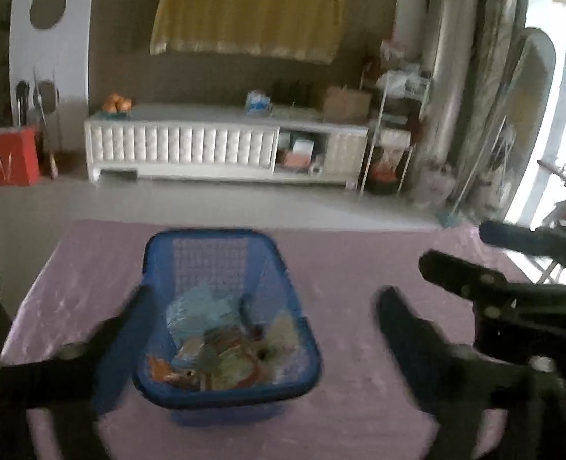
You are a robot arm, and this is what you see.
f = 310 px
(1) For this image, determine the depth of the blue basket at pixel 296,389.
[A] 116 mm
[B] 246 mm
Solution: B
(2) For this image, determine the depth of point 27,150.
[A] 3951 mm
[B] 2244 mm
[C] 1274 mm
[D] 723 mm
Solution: C
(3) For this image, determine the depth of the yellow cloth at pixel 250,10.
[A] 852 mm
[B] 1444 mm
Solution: B
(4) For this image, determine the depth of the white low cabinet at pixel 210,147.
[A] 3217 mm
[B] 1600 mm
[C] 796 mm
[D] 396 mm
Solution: B
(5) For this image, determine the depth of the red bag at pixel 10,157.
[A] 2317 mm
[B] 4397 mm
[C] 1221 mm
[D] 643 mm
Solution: C
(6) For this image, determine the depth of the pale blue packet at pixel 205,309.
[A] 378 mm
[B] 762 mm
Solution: A
